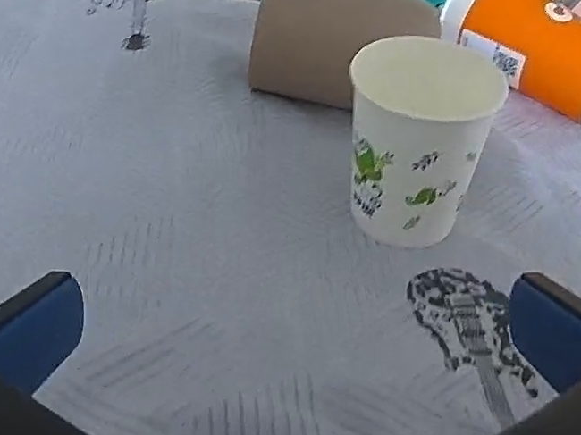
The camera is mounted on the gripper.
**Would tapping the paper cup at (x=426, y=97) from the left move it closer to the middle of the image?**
no

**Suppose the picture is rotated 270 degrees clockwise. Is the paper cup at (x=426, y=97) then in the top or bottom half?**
top

